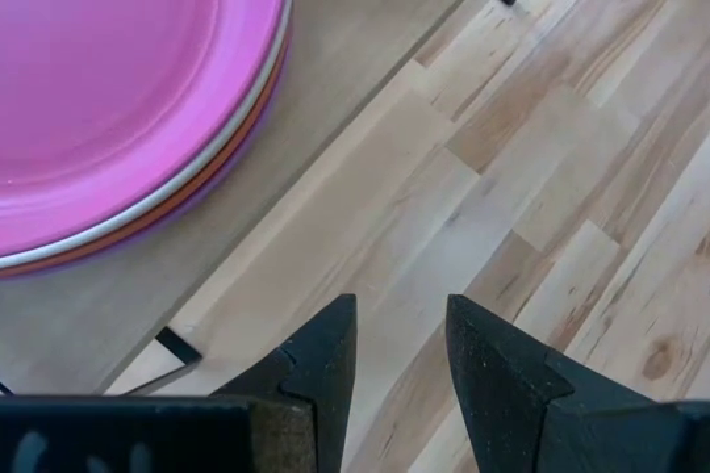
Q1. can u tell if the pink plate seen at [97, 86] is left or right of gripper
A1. Left.

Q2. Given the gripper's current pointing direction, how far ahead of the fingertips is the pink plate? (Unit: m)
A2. 0.06 m.

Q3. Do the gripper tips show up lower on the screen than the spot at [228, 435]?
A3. No.

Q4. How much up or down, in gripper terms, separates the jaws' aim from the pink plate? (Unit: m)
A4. Up by 0.06 m.

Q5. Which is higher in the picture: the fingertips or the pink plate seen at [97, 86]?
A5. The pink plate seen at [97, 86].

